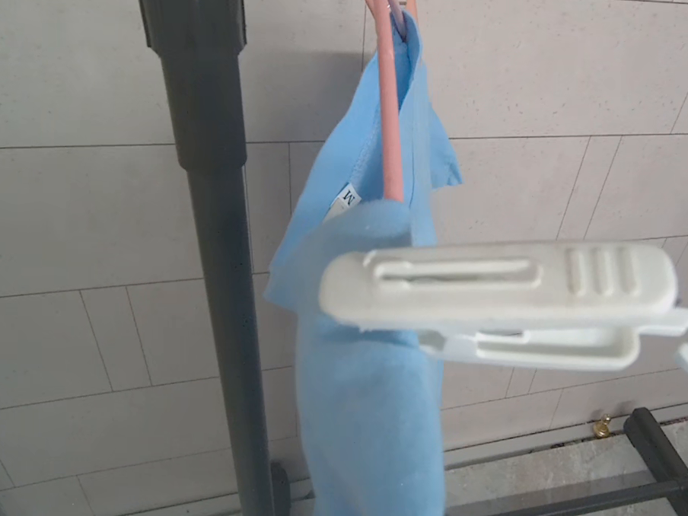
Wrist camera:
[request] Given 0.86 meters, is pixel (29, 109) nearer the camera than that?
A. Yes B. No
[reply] A. Yes
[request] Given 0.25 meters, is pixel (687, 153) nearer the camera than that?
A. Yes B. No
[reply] B. No
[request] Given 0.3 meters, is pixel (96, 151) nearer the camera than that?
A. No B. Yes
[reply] A. No
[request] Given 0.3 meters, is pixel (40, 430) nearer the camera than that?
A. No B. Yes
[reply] A. No
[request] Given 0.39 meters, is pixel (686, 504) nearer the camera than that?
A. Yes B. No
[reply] B. No
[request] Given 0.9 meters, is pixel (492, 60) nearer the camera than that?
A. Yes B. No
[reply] A. Yes
